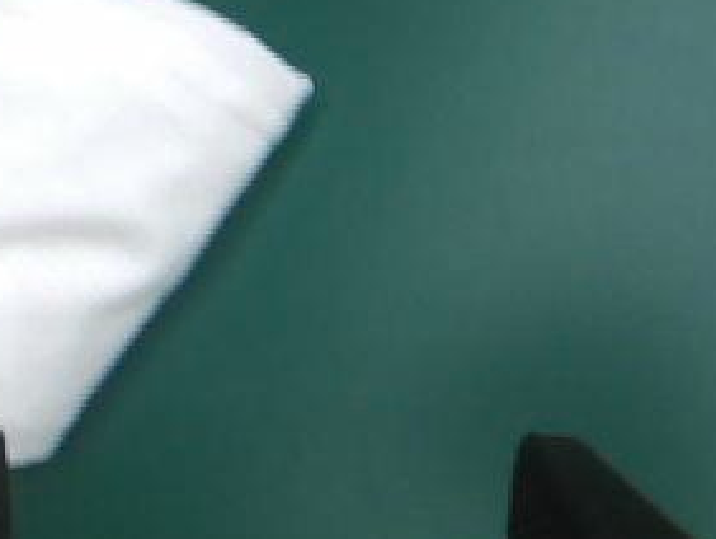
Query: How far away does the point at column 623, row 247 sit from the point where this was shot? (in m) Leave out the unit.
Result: 0.305
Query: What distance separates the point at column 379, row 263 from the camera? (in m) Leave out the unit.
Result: 0.316
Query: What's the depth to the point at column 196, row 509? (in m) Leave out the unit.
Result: 0.322
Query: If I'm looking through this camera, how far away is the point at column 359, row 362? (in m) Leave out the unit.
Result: 0.316
